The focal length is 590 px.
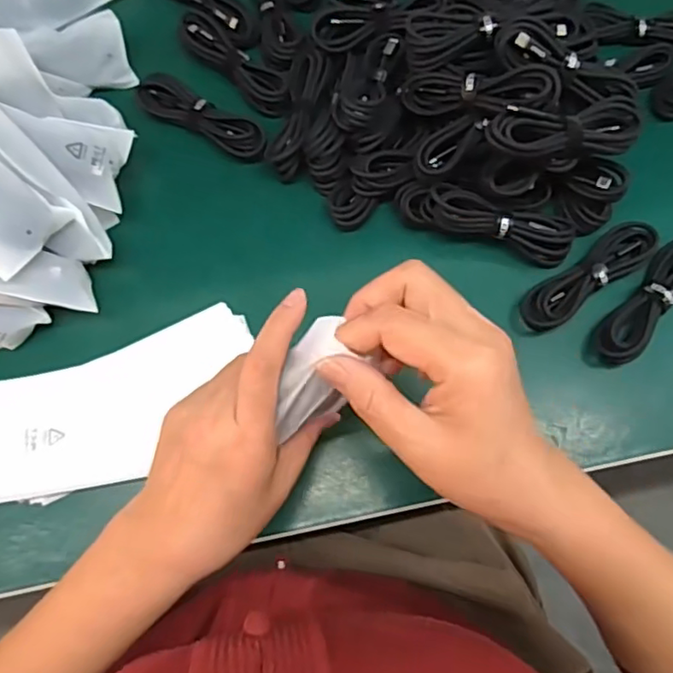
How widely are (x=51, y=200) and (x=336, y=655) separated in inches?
13.14

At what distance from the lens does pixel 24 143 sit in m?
0.40

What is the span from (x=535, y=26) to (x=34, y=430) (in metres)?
0.43

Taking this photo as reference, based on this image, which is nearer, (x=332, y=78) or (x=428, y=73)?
(x=428, y=73)

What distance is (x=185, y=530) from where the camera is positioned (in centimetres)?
30.3

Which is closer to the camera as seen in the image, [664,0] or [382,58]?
[382,58]

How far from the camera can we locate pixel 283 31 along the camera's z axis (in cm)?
48.1

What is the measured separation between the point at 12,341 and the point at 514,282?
36.2 centimetres

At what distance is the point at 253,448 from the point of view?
291 mm

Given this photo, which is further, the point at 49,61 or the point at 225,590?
the point at 49,61

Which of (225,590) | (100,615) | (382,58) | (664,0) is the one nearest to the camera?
(100,615)

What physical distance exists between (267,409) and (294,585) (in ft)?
0.50

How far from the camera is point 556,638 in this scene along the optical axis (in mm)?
433

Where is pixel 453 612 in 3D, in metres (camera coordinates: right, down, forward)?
(0.081, 0.191, 0.419)

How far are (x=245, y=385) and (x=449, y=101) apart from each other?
261mm

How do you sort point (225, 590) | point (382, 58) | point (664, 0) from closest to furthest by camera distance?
point (225, 590) < point (382, 58) < point (664, 0)

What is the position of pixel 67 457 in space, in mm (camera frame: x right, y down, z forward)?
(-179, 80, 407)

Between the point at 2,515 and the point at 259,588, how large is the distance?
171 mm

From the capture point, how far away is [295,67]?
0.47m

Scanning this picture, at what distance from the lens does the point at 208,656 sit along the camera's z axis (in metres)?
0.26

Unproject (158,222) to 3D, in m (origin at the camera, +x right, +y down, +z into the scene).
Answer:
(-0.137, -0.089, 0.461)

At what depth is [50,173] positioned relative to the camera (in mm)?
406

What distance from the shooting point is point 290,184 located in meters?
0.46
